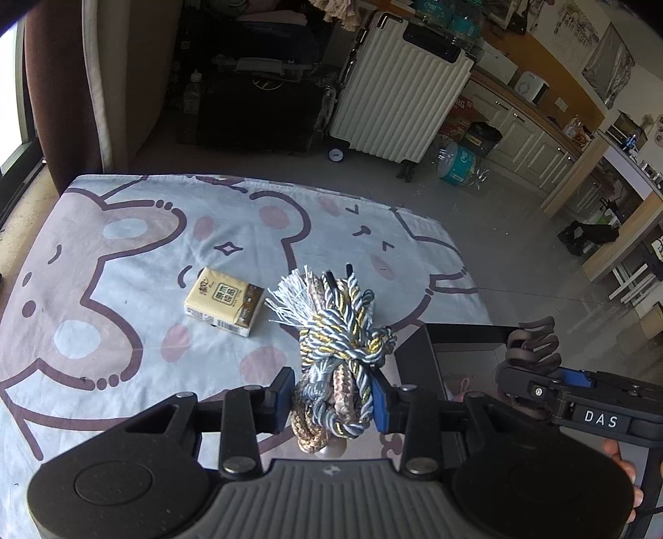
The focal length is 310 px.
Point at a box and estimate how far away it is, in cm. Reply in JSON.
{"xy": [419, 353], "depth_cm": 32.0}
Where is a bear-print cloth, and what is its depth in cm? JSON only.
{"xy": [124, 257], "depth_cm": 31.9}
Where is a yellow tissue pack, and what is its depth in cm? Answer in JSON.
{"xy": [223, 304], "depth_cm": 30.2}
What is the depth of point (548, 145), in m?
1.45
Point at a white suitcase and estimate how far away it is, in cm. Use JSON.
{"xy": [397, 99], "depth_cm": 78.7}
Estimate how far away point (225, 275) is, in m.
0.32
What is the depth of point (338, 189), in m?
0.86
